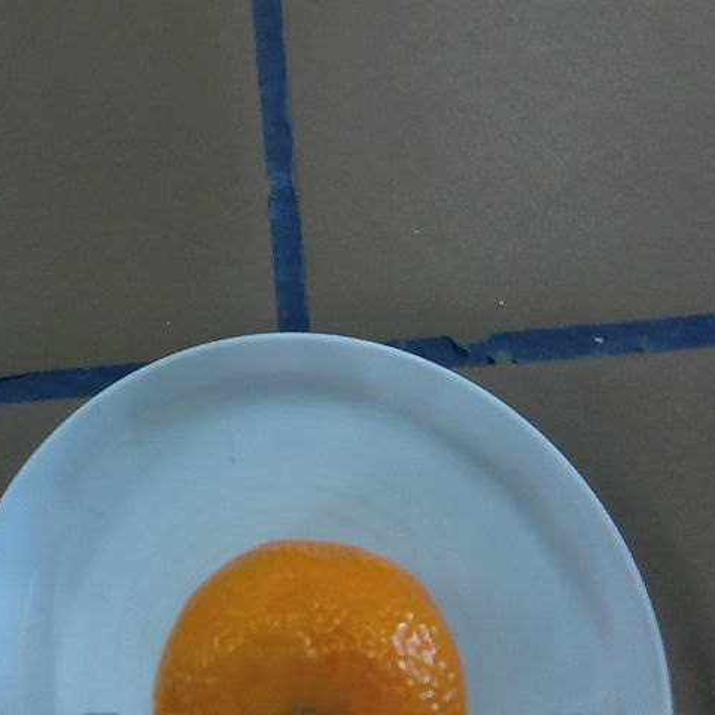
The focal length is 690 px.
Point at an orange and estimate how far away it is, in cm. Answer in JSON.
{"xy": [306, 633], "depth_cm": 15.3}
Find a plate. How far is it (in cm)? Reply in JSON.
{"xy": [91, 508], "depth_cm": 20.3}
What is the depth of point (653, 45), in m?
0.21
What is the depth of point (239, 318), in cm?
21.6
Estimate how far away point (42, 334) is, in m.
0.23
